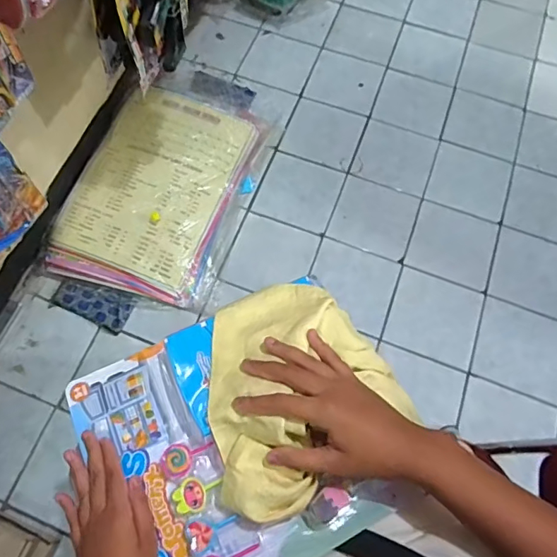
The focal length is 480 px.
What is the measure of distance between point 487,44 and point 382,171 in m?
0.558

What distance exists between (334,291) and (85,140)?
705mm

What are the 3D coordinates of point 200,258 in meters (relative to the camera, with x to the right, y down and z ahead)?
(-0.184, -0.047, 1.092)

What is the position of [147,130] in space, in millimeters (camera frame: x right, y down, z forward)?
(-336, -375, 1179)

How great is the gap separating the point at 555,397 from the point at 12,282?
4.010 feet

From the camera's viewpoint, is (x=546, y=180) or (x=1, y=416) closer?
(x=1, y=416)

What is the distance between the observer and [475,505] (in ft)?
1.174

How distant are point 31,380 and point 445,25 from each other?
149.6cm

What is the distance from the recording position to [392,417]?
39.2 cm

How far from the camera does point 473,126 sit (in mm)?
1338

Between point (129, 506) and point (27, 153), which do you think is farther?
point (27, 153)

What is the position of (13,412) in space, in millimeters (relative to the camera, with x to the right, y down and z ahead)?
(-566, 285, 978)

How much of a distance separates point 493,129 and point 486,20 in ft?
1.270

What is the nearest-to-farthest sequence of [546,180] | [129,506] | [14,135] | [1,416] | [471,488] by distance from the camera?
[471,488], [129,506], [14,135], [1,416], [546,180]

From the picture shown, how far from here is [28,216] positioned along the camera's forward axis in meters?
0.861

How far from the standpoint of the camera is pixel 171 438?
0.456 meters

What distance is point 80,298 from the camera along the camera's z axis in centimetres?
106.4

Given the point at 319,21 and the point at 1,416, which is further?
the point at 319,21

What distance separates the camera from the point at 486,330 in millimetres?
1126

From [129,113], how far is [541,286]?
1.088m

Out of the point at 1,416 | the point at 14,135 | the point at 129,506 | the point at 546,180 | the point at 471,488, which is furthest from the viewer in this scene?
the point at 546,180

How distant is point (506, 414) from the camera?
1.065 meters

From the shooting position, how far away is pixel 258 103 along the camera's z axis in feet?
4.243
